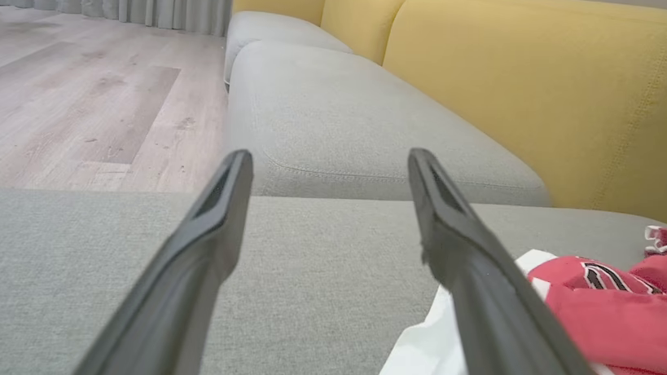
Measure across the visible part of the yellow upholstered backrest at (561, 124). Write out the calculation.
Actual span ≈ 41.1 cm
Endpoints: (550, 194), (583, 1)
Span in pixels = √((583 - 550)² + (194 - 1)²) = 196 px
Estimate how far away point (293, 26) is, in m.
2.116
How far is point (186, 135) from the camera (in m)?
1.406
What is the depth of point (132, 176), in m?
1.086
